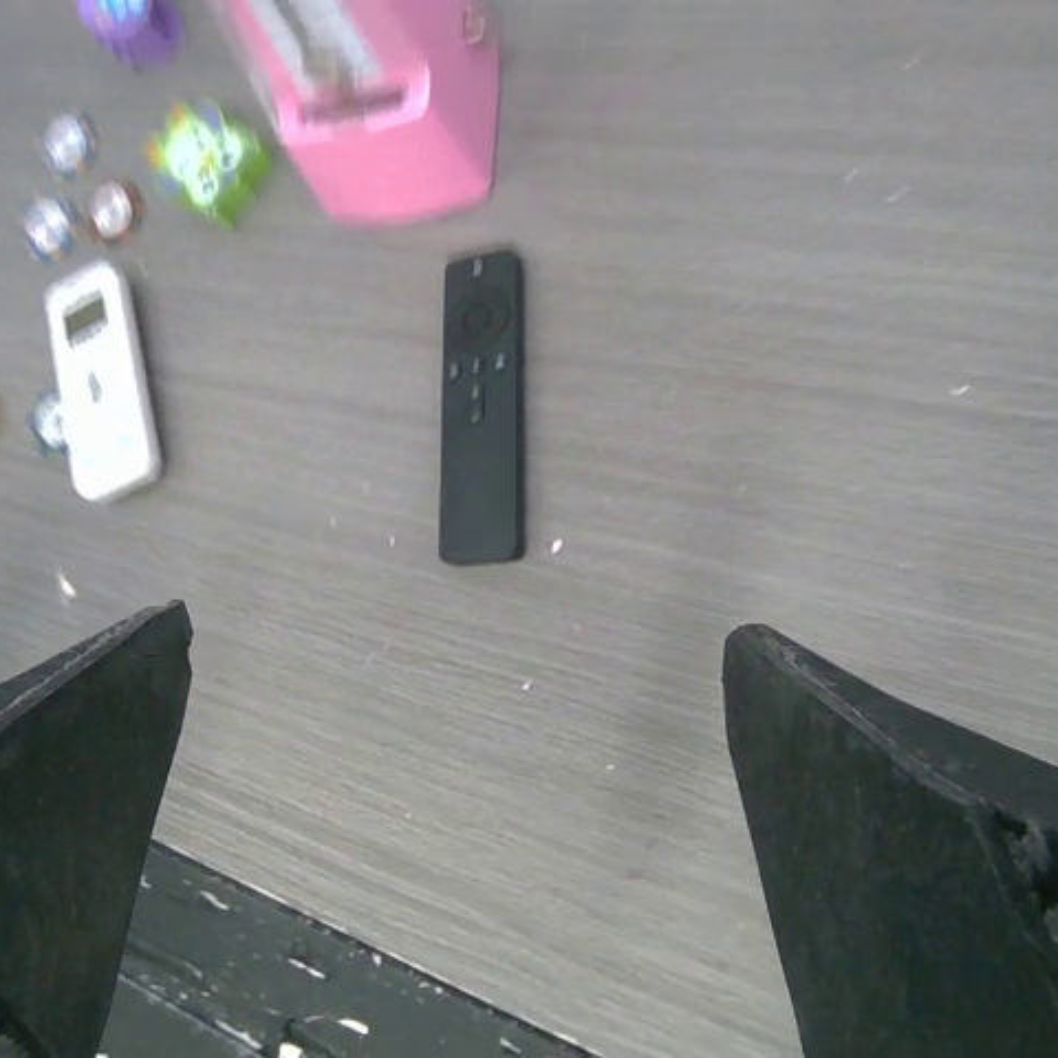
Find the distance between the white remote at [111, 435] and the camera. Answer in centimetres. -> 50.0 centimetres
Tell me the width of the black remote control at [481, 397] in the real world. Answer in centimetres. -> 3.8 centimetres
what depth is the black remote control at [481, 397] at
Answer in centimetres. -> 43.5 centimetres
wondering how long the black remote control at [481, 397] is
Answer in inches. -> 5.8 inches
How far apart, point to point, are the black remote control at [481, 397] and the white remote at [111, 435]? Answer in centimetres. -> 20.5 centimetres
